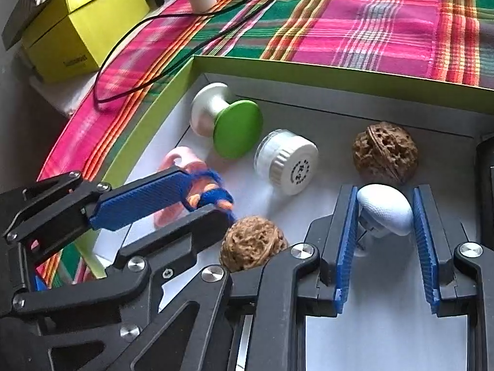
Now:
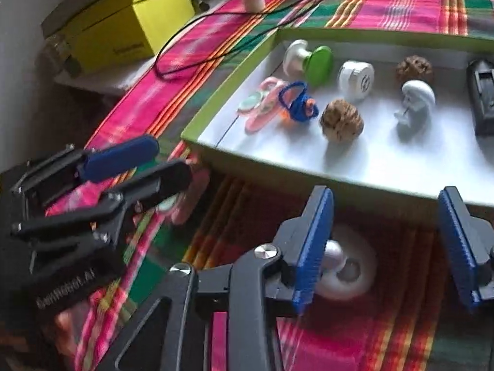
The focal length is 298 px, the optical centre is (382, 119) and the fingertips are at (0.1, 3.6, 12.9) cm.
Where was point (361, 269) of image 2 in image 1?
out of view
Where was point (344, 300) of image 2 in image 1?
out of view
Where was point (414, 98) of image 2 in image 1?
[374, 223]
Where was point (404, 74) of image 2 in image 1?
[364, 162]
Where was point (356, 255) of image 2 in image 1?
out of view
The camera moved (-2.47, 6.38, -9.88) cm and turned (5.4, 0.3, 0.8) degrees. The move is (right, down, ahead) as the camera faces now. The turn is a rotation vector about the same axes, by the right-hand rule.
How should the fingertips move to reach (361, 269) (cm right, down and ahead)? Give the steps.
Match in image 1: out of view, so can't triangulate
Depth by eye ≈ 12.9 cm
Right of the camera ≈ -1.0 cm
Down from the camera ≈ 7.1 cm
From the fingertips = (right, down, depth) - fingertips = (-1.0, 7.1, 12.9) - (0.1, 3.6, 12.9) = (-1.1, 3.5, 0.0) cm
Would the fingertips close on that exact spot? no
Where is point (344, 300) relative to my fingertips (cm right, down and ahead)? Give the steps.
Match in image 1: out of view, so can't triangulate
Depth by eye ≈ 12.0 cm
Right of the camera ≈ -1.8 cm
Down from the camera ≈ 8.4 cm
From the fingertips = (right, down, depth) - fingertips = (-1.8, 8.4, 12.0) - (0.1, 3.6, 12.9) = (-1.9, 4.8, -0.9) cm
Would the fingertips close on that exact spot? no
